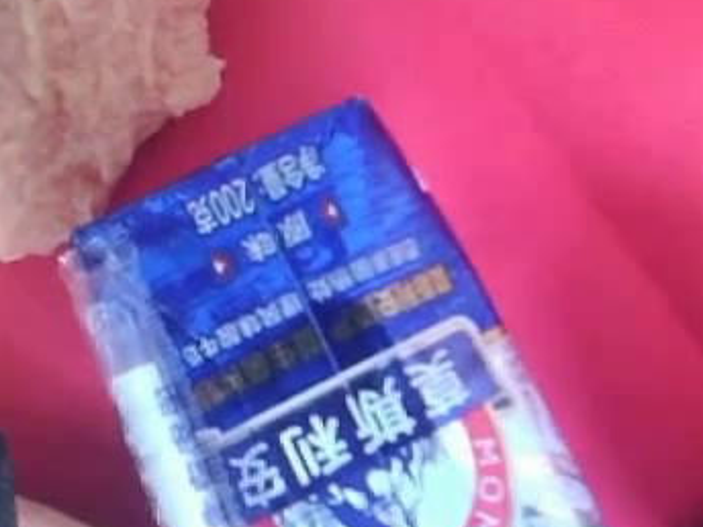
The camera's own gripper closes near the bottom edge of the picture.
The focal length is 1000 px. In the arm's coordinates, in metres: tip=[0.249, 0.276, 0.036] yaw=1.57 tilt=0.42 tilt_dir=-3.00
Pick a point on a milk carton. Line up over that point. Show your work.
Milk carton: pixel (336, 427)
Going straight down, the gripper lands at: (384, 500)
Error right in the picture ~ -0.006 m
Error up in the picture ~ 0.008 m
Picture right, in the arm's axes = (cos(yaw), sin(yaw)) = (cos(1.57), sin(1.57)) = (0.001, 1.000)
Picture up, in the arm's axes = (-sin(yaw), cos(yaw)) = (-1.000, 0.001)
Move = error right * picture right + error up * picture up = -0.006 * (0.001, 1.000) + 0.008 * (-1.000, 0.001) = (-0.008, -0.006) m
New position = tip + move = (0.249, 0.276) + (-0.008, -0.006) = (0.241, 0.270) m
Distance to move = sqrt((-0.008)**2 + (-0.006)**2) = 0.010 m
Lined up already (within 0.02 m)? 0.010 < 0.02, so yes
